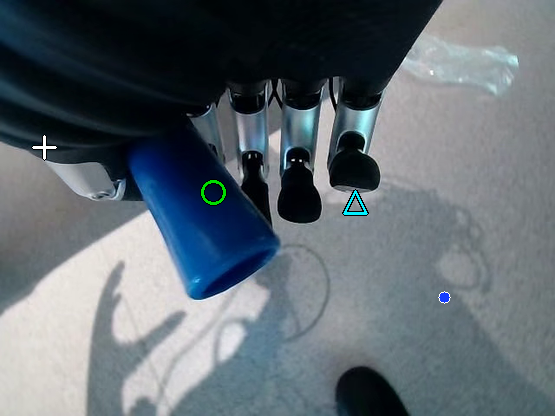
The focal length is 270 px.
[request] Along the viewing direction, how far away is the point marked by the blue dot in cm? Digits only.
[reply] 34.7
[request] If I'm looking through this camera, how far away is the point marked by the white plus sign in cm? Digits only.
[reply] 7.9
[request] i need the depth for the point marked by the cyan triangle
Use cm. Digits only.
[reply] 38.4
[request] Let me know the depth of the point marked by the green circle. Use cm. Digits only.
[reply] 7.9
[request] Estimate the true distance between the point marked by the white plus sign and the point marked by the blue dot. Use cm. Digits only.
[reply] 41.3
